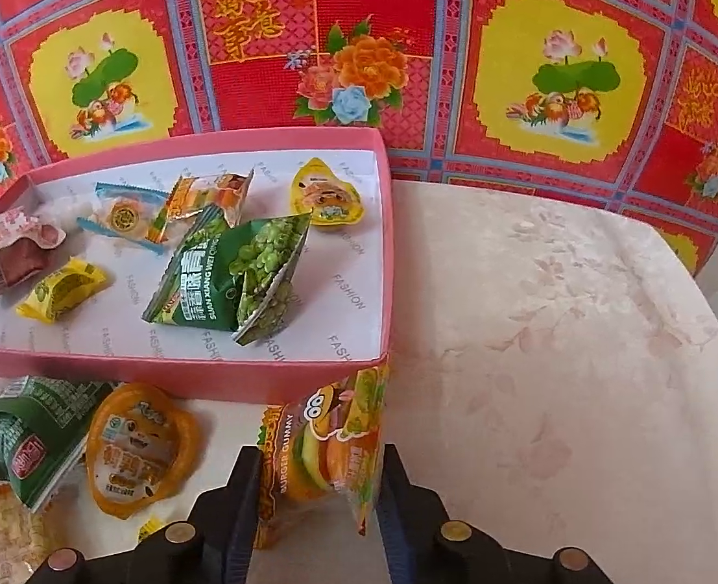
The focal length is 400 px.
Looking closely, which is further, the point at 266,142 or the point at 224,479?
the point at 266,142

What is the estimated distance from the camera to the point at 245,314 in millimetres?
145

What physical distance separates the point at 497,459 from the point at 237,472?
88 mm

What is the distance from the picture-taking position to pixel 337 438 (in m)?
0.098

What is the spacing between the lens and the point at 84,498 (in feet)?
0.342

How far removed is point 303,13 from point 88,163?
0.186 metres

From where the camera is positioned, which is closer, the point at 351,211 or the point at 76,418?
the point at 76,418

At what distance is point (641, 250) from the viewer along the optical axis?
0.222 m

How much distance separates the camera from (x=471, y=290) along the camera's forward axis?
183 mm

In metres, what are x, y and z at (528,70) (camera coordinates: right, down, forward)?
(0.103, -0.136, 0.198)

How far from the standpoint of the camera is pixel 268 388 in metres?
0.125

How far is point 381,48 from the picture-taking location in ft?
0.654

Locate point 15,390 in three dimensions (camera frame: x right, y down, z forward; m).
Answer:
(-0.118, 0.029, 0.097)

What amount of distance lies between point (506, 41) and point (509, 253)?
126mm

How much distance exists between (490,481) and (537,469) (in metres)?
0.019

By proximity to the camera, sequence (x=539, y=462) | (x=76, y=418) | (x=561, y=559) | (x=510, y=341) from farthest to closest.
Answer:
1. (x=510, y=341)
2. (x=539, y=462)
3. (x=76, y=418)
4. (x=561, y=559)

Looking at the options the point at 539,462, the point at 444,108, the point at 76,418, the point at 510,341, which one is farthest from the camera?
the point at 444,108

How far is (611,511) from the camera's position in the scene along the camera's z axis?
10.6 cm

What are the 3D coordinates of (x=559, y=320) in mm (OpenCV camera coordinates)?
(93, 10, 169)

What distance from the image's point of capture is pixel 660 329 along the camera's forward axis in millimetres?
166

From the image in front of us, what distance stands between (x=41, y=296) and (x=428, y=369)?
187 millimetres

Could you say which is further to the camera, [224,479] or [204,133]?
[204,133]

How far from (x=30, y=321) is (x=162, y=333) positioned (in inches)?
3.60
